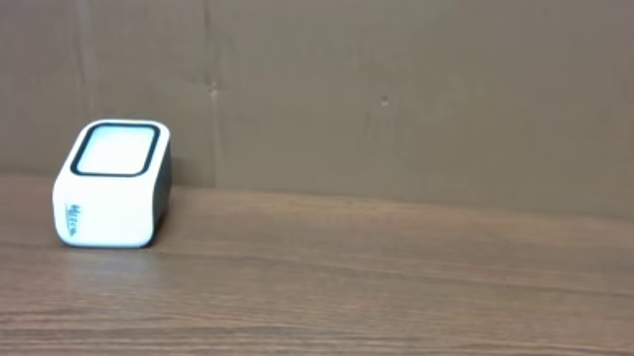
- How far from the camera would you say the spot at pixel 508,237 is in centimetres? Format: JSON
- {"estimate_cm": 56}
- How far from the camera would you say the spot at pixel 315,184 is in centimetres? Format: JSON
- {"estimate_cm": 65}
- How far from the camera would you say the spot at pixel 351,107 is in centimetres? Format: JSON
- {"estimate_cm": 61}
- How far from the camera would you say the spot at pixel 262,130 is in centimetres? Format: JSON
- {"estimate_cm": 63}
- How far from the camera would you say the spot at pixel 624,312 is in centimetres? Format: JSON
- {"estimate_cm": 43}
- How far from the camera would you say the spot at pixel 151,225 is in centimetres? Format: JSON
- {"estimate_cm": 50}
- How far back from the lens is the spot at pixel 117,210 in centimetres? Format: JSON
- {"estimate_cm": 50}
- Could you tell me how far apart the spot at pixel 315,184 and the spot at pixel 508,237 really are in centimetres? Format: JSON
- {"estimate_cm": 23}
